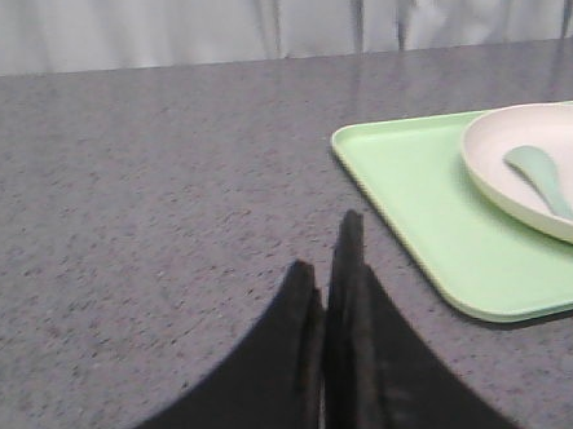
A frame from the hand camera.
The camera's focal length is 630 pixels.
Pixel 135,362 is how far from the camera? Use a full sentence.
Relative to the camera, pixel 135,362 sits at a depth of 35 centimetres.
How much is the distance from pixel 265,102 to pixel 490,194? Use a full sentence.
The distance separating pixel 265,102 and pixel 490,194 is roughly 29 centimetres.
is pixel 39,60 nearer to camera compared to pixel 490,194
no
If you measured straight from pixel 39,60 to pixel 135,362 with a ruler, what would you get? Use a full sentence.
The segment joining pixel 39,60 and pixel 135,362 has a length of 48 centimetres.
